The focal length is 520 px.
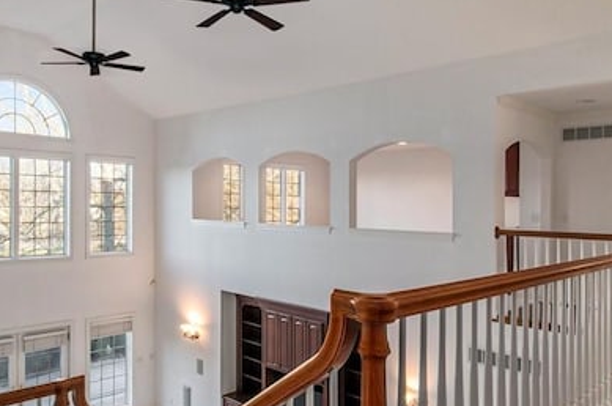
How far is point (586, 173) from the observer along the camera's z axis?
7.17 m

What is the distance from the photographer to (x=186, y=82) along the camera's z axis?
26.6ft

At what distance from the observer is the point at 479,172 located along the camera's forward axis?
5833 mm

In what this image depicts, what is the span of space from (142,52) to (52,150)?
2.39 m

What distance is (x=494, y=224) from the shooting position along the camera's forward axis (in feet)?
18.6

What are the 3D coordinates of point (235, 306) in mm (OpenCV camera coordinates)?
(-1228, 1773, 8739)

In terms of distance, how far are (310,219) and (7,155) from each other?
6.18 meters

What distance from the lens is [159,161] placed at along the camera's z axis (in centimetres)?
978

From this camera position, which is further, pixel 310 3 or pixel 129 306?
pixel 129 306

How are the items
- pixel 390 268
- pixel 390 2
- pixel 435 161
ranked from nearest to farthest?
pixel 390 2 → pixel 390 268 → pixel 435 161

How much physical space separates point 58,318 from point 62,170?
98.5 inches

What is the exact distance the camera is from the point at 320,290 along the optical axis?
727 cm

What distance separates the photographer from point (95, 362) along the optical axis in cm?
893

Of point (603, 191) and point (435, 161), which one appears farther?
point (435, 161)

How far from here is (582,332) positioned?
7.66 feet

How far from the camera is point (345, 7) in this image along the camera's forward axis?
5583 mm

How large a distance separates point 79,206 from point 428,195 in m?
6.49

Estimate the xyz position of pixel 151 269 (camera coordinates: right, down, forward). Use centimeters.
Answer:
(-301, 130, 980)

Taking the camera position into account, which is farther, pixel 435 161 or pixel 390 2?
pixel 435 161

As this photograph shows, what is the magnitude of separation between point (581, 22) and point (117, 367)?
28.8 ft

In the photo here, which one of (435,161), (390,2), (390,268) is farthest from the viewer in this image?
(435,161)

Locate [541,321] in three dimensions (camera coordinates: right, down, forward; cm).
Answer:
(91, 46, 205)

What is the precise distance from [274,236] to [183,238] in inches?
88.8
